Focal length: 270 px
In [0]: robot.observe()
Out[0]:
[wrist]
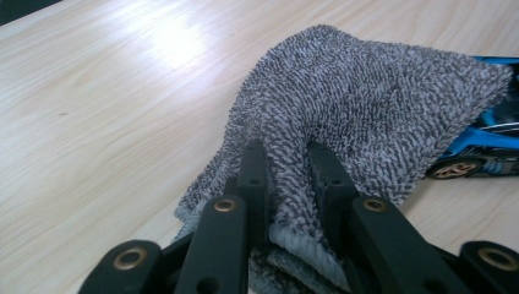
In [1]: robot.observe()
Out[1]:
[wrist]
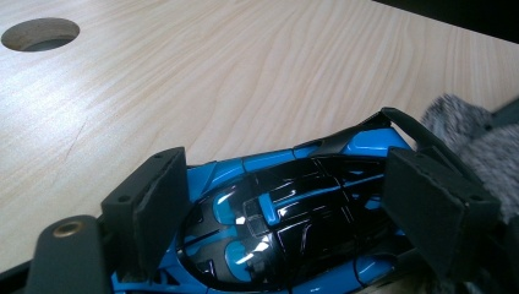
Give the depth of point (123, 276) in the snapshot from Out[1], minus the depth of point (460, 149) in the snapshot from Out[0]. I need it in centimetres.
-4.9cm
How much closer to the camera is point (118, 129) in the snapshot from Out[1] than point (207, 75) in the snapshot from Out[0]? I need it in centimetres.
3.1cm
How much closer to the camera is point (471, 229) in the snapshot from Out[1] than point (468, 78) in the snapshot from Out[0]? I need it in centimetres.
5.0cm
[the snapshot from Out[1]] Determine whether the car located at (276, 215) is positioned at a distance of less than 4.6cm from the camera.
nope
